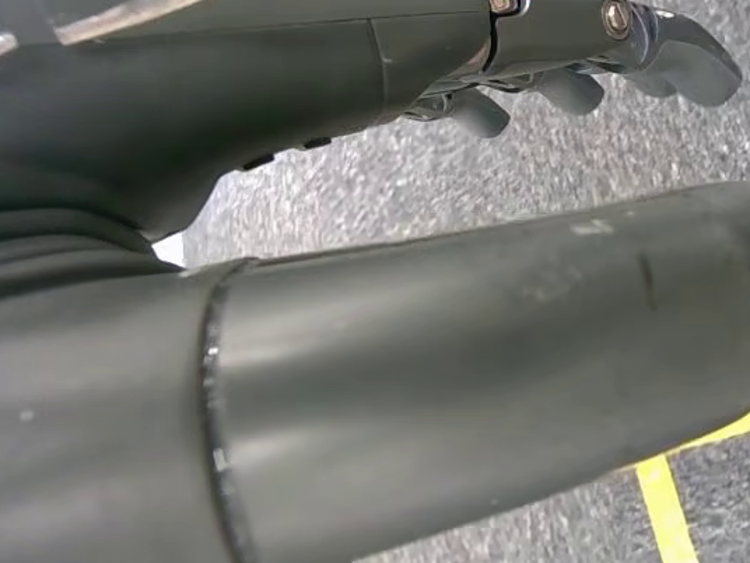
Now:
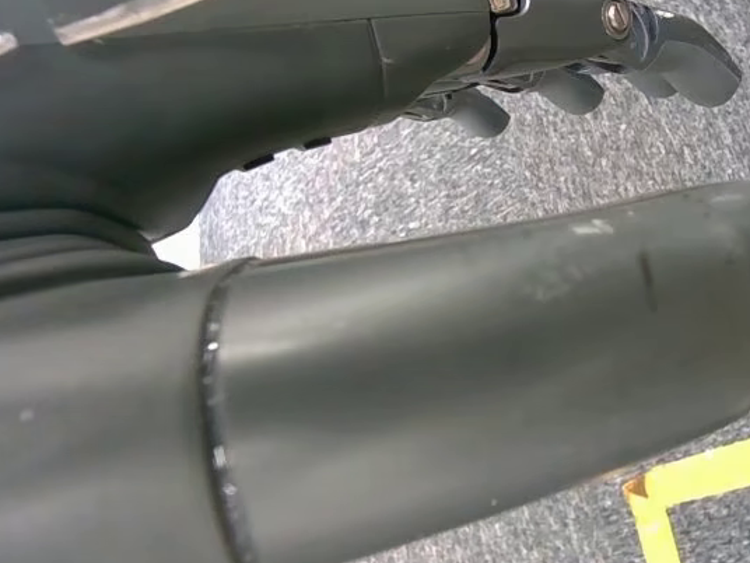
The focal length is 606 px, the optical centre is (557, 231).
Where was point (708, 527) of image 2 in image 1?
[708, 471]
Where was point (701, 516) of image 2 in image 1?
[701, 461]
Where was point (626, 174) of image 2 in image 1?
[619, 124]
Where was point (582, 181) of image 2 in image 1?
[574, 132]
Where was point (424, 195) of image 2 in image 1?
[411, 152]
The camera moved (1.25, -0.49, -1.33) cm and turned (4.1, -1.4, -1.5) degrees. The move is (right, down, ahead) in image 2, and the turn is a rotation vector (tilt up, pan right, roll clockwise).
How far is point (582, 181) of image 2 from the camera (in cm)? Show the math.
In image 1: (574, 132)
Lens distortion: small
With the camera's turn undone = (574, 132) rotated by (-4.1, 1.4, 1.5) degrees = (591, 177)
Parallax in x = 591 − 582 = 9 px, too small to triangulate
Depth ≈ 92.8 cm
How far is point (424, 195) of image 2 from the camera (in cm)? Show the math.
In image 1: (411, 152)
Lens distortion: small
With the camera's turn undone = (411, 152) rotated by (-4.1, 1.4, 1.5) degrees = (429, 193)
Parallax in x = 429 − 424 = 5 px, too small to triangulate
Depth ≈ 112.9 cm
